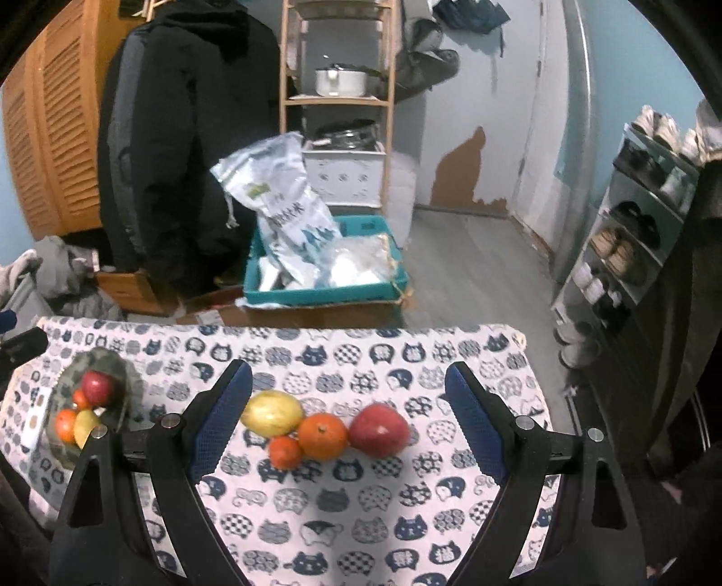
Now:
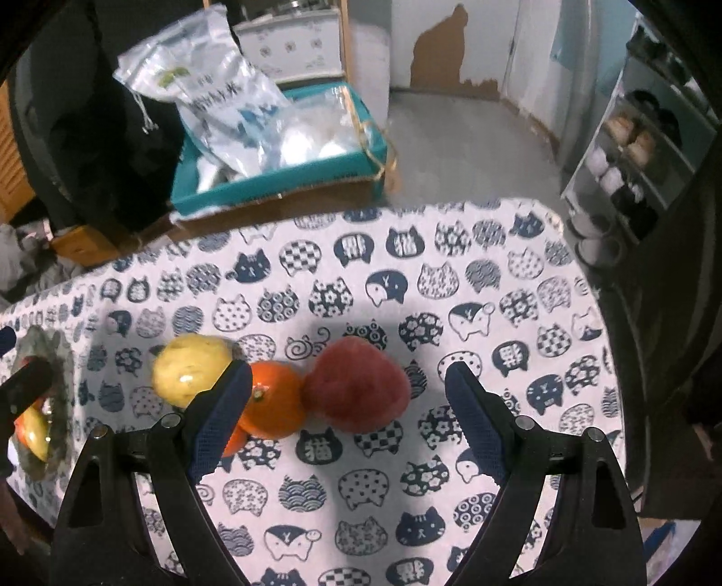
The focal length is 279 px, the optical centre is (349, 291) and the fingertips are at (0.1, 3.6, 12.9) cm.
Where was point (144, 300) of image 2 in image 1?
[226, 361]
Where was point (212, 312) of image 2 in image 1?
[282, 380]
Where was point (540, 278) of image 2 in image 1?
[501, 377]
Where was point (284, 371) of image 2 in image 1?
[335, 420]
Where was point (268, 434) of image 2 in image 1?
[316, 459]
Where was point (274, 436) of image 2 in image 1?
[320, 460]
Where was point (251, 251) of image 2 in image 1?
[314, 345]
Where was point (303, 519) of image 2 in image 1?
[331, 517]
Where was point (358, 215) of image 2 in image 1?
[386, 332]
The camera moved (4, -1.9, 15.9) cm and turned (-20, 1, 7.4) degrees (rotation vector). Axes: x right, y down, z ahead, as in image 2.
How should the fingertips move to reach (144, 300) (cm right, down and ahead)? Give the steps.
Same point in image 1: (226, 361)
Lens distortion: too large to triangulate
Estimated depth ≈ 25.5 cm
Right of the camera ≈ -23.3 cm
Down from the camera ≈ 1.0 cm
Offset = (right, down, depth) - fingertips = (-23.3, 1.0, 25.5) - (0.1, 3.6, 12.9) = (-23.4, -2.6, 12.6) cm
Would the fingertips close on that exact spot? no
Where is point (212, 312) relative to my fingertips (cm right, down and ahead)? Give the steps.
Same point in image 1: (282, 380)
Lens distortion: too large to triangulate
Estimated depth ≈ 25.4 cm
Right of the camera ≈ -13.6 cm
Down from the camera ≈ 2.1 cm
Offset = (right, down, depth) - fingertips = (-13.6, 2.1, 25.4) - (0.1, 3.6, 12.9) = (-13.7, -1.5, 12.5) cm
Would the fingertips close on that exact spot? no
